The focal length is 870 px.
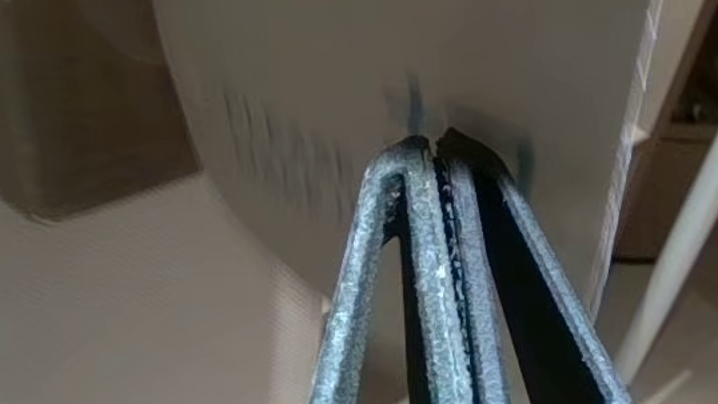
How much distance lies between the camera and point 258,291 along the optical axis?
31.4 centimetres

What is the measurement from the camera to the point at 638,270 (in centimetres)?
145.4

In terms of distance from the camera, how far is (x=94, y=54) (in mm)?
202

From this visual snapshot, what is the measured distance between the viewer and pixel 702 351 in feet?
4.335

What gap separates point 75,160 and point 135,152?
0.017 metres

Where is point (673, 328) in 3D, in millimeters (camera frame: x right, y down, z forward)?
(484, 196, 1341)

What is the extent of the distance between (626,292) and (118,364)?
121.0 centimetres

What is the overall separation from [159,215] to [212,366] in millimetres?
87

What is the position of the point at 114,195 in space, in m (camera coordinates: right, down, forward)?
(-0.066, -0.002, 0.232)

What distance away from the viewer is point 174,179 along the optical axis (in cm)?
24.6

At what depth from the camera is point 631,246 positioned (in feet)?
4.673

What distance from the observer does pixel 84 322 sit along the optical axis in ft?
0.871

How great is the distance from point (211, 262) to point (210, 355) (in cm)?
4.7

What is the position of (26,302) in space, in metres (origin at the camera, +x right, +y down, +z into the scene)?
(-0.095, 0.029, 0.246)

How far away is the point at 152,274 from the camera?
10.68 inches

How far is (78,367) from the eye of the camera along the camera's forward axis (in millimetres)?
276
